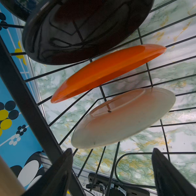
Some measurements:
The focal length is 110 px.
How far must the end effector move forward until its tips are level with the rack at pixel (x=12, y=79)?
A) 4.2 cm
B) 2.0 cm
A
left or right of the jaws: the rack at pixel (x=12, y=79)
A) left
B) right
A
